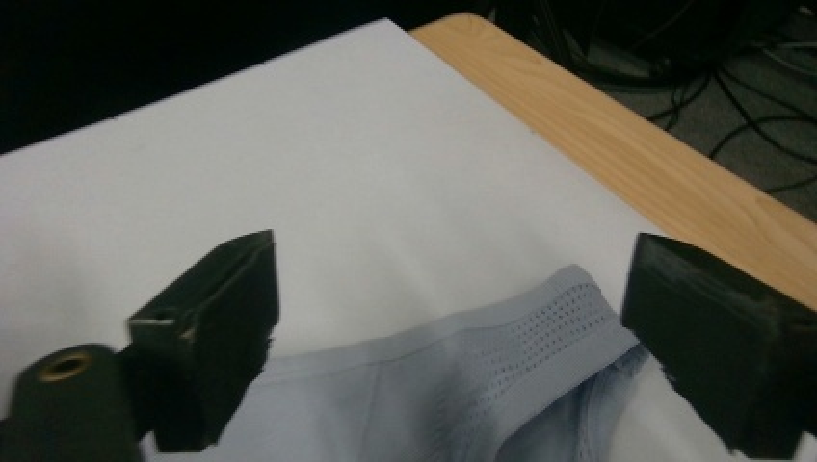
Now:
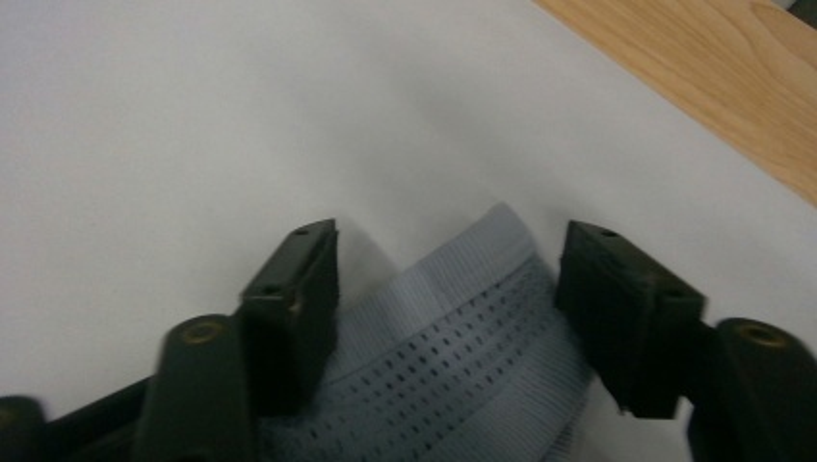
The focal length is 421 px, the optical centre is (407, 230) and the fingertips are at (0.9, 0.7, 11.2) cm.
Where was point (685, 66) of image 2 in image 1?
[705, 230]
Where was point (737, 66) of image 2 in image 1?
[744, 234]
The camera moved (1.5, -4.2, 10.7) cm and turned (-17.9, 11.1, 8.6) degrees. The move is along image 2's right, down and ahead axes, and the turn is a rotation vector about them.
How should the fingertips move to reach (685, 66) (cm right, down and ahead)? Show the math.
In image 1: (705, 230)
Lens distortion: small
Without the rotation = (705, 230) rotated by (17.9, -11.1, -8.6) degrees = (597, 64)
Shift in x = 597 - 685 = -88 px
Pixels from centre = 597 - 407 = 190 px
Depth = (focal length * move right - pixels from centre * move ahead) / shift = (421 * 1.5 - 190 * 10.7) / (-88) = (631.5 - 2033) / (-88) = -1401.5 / (-88) = 15.9 cm
Right of the camera = (x - centre x) * depth / focal length = (685 - 407) * 15.9 / 421 = 10.5 cm
Down from the camera = (y - centre y) * depth / focal length = (66 - 230) * 15.9 / 421 = -6.2 cm
From the fingertips = (right, down, depth) - fingertips = (10.5, -6.2, 15.9) - (0.9, 0.7, 11.2) = (9.6, -6.9, 4.7) cm
Is that point where the fingertips would close? no
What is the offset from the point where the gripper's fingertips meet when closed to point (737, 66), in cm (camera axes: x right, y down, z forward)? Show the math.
In image 1: (744, 234)
Lens distortion: small
Without the rotation = (744, 234) rotated by (17.9, -11.1, -8.6) degrees = (630, 64)
Shift in x = 630 - 737 = -107 px
Pixels from centre = 630 - 407 = 223 px
Depth = (focal length * move right - pixels from centre * move ahead) / shift = (421 * 1.5 - 223 * 10.7) / (-107) = (631.5 - 2386.1) / (-107) = -1754.6 / (-107) = 16.4 cm
Right of the camera ≈ 13.0 cm
Down from the camera ≈ -6.5 cm
From the fingertips = (right, down, depth) - fingertips = (13.0, -6.5, 16.4) - (0.9, 0.7, 11.2) = (12.1, -7.2, 5.2) cm
Is that point where the fingertips would close? no
